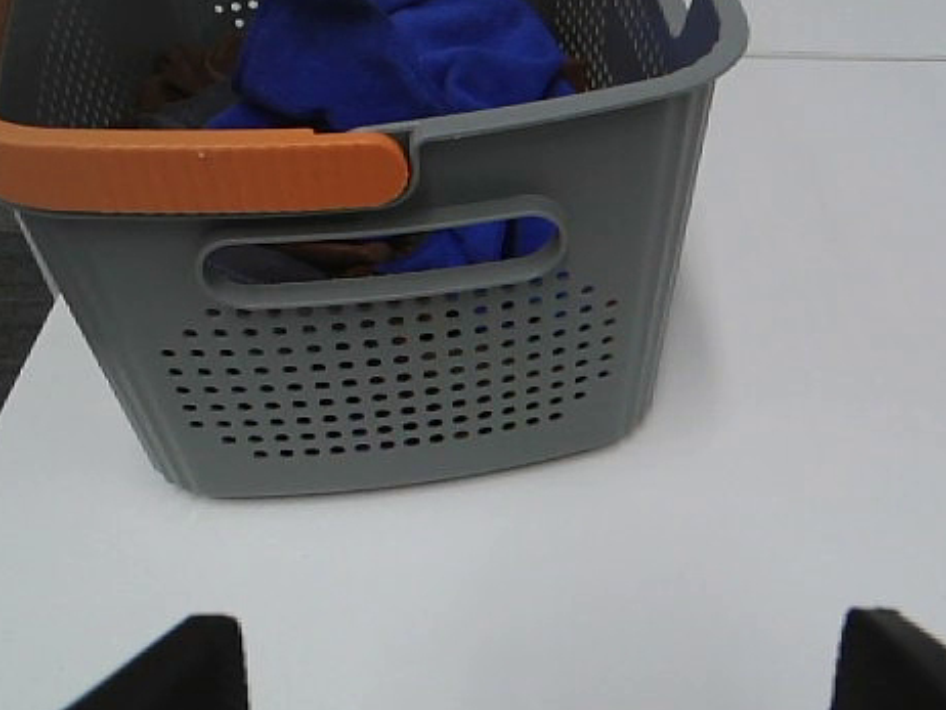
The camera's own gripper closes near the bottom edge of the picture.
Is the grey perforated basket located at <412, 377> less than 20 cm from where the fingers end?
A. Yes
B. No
B. No

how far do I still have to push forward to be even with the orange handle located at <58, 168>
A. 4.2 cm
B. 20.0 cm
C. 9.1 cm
B. 20.0 cm

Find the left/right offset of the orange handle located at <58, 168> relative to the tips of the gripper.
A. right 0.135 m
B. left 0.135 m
B. left 0.135 m

